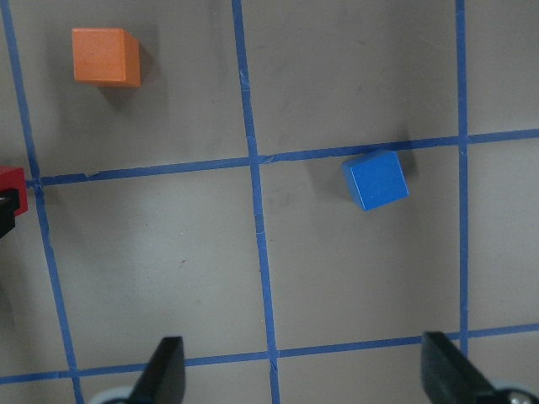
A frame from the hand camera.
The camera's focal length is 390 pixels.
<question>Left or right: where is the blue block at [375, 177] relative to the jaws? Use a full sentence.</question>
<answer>The side of the gripper that the blue block at [375, 177] is on is the right.</answer>
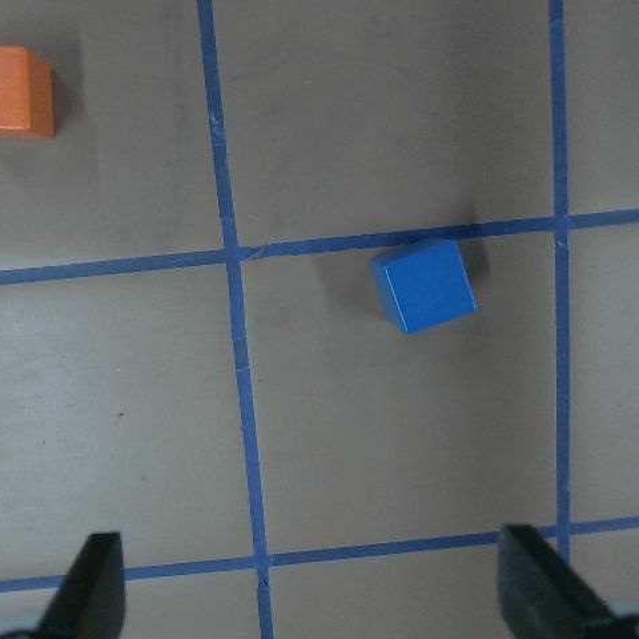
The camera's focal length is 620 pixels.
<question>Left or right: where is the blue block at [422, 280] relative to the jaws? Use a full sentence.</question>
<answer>The side of the gripper that the blue block at [422, 280] is on is the right.</answer>
